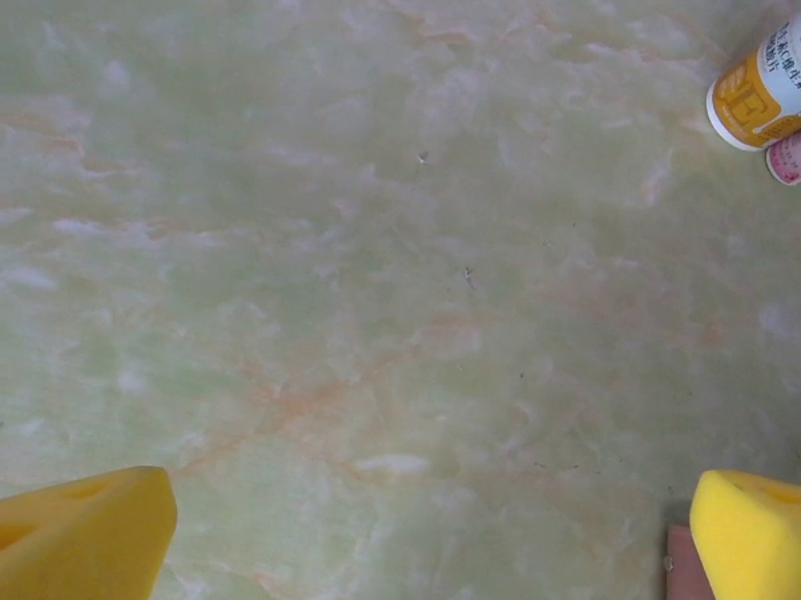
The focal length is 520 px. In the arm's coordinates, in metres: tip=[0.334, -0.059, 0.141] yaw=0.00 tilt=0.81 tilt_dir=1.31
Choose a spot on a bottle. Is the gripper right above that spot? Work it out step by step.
Bottle: pixel (779, 80)
Where the gripper would land: (350, 450)
Error right in the image ≈ 0.198 m
Error up in the image ≈ 0.180 m
Image right, in the arm's axes = (cos(yaw), sin(yaw)) = (cos(0.00), sin(0.00)) = (1.000, 0.000)
Image up, in the arm's axes = (-sin(yaw), cos(yaw)) = (0.000, 1.000)
Move = error right * image right + error up * image up = 0.198 * (1.000, 0.000) + 0.180 * (0.000, 1.000) = (0.198, 0.180) m
Goal = tip + move = (0.334, -0.059) + (0.198, 0.180) = (0.532, 0.121) m
Distance to move = sqrt(0.198^2 + 0.180^2) = 0.268 m
Lined up (within 0.02 m)? 0.268 >= 0.02, so no
